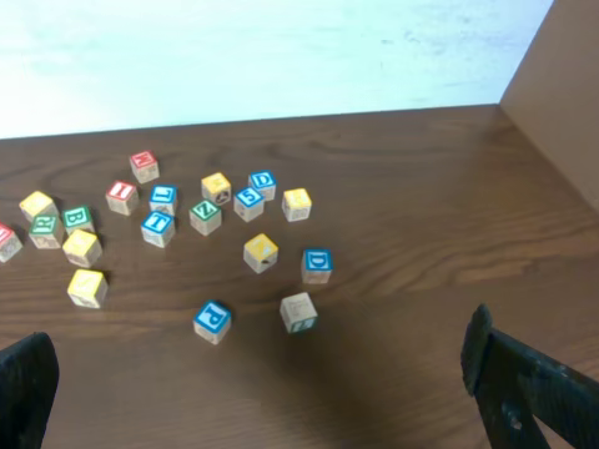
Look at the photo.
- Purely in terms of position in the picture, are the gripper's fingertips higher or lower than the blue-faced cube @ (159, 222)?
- lower
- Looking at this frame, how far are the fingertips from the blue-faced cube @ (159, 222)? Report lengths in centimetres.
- 42.2 centimetres
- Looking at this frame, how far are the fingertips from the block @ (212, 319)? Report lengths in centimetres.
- 33.9 centimetres
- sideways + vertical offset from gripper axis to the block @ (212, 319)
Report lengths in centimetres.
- 4.8 centimetres to the left, 19.7 centimetres down
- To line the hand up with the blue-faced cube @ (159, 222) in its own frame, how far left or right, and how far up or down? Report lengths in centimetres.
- 12.3 centimetres to the left, 13.5 centimetres down
